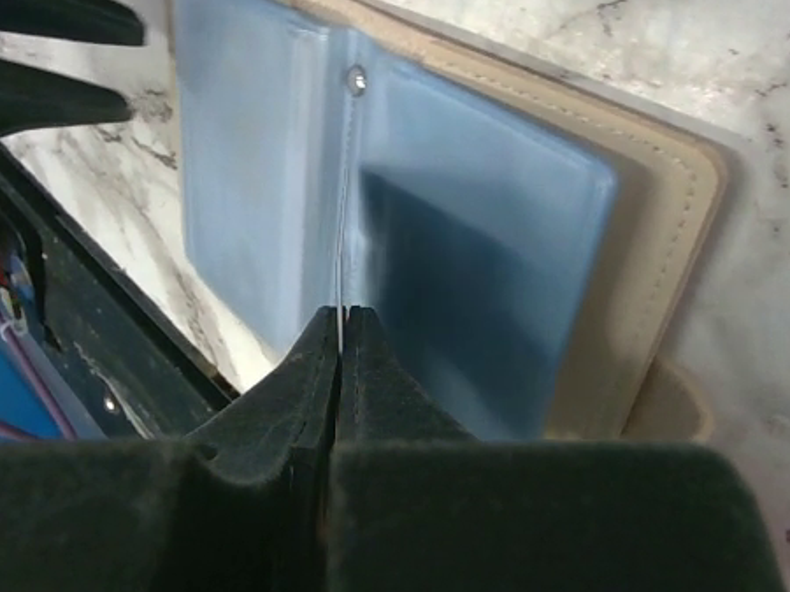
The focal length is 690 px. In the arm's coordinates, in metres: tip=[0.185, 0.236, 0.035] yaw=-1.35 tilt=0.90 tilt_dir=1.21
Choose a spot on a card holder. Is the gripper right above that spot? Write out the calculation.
Card holder: at (653, 229)
Where the gripper would land: (392, 301)
Gap right in the picture ≈ 0.054 m
Gap up in the picture ≈ 0.032 m
Picture right, in the arm's axes = (cos(yaw), sin(yaw)) = (cos(-1.35), sin(-1.35)) = (0.219, -0.976)
Picture up, in the arm's axes = (-sin(yaw), cos(yaw)) = (0.976, 0.219)
Move = gap right · picture right + gap up · picture up = 0.054 · (0.219, -0.976) + 0.032 · (0.976, 0.219) = (0.043, -0.046) m
New position = tip + move = (0.185, 0.236) + (0.043, -0.046) = (0.228, 0.190) m
Distance to move = √(0.043² + (-0.046)²) = 0.063 m
Lined up (within 0.02 m)? 0.063 ≥ 0.02, so no
